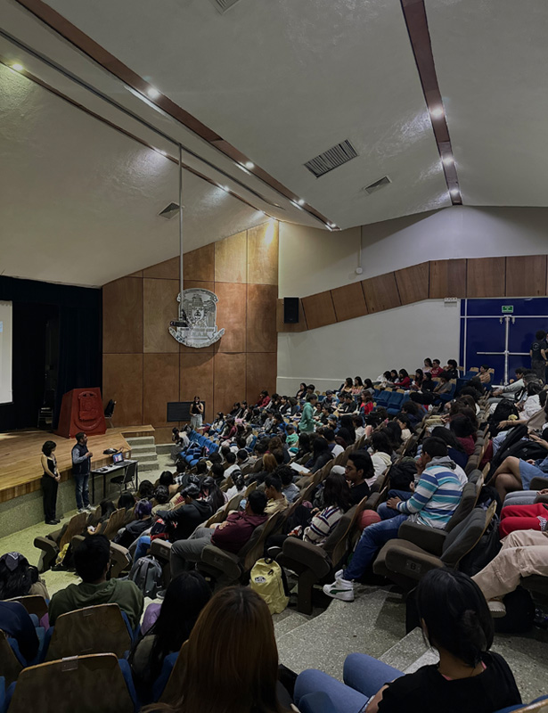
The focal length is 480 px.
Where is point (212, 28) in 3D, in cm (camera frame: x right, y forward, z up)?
(-53, 412, 281)

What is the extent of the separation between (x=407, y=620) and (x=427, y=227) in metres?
10.7

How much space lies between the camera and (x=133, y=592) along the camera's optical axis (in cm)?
238

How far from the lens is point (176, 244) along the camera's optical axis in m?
11.9

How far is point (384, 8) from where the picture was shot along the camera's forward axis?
4.19 metres

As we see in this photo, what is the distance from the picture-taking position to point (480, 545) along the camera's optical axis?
2.66 metres

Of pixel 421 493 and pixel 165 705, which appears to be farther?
pixel 421 493

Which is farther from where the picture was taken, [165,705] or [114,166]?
[114,166]

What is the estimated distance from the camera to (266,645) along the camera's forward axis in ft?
4.00

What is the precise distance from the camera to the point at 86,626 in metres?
1.99

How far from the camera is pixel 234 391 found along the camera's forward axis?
44.5ft

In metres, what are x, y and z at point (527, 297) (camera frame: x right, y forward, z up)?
(5.68, 10.78, 1.33)

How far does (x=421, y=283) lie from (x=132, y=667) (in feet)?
36.9

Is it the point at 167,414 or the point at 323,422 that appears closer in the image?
the point at 323,422

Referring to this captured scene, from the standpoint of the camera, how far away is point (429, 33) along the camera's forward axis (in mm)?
4535

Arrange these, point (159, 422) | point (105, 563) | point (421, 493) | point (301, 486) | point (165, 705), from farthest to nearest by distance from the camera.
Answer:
point (159, 422) → point (301, 486) → point (421, 493) → point (105, 563) → point (165, 705)

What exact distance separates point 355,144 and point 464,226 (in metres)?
5.59

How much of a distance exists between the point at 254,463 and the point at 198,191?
5.65 metres

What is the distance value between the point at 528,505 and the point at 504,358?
915 centimetres

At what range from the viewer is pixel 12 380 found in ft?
37.2

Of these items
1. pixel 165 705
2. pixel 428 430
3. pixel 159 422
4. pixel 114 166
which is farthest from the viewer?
pixel 159 422

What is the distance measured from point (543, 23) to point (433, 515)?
13.2 feet

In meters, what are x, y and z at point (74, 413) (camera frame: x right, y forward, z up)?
(-4.35, 10.47, -1.23)
